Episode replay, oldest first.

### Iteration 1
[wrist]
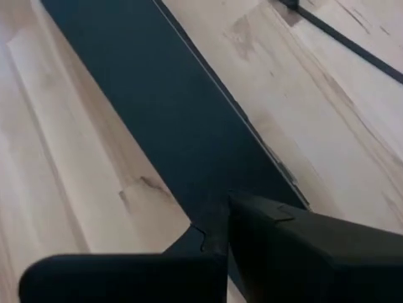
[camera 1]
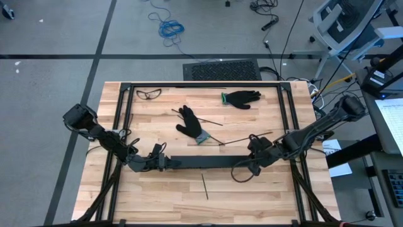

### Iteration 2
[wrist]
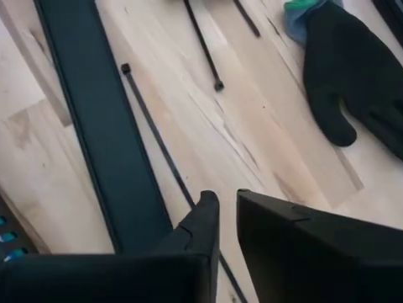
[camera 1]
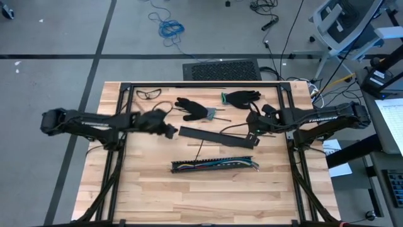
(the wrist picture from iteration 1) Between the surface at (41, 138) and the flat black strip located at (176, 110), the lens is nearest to the flat black strip located at (176, 110).
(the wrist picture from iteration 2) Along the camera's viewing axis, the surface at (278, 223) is 6.9 cm out.
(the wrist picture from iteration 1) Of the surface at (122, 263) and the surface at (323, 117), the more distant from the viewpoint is the surface at (323, 117).
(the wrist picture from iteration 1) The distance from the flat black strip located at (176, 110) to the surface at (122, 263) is 15.1 cm.
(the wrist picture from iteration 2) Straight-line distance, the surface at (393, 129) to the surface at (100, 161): 28.8 cm.
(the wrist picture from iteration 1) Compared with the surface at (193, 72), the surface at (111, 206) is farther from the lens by 4.2 cm.
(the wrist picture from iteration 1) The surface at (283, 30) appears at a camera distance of 19.7 cm.
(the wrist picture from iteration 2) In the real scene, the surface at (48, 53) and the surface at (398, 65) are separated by 34.8 cm, point to point.
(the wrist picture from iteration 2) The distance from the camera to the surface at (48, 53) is 24.6 cm.
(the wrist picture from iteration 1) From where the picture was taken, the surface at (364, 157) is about 16.9 cm away.
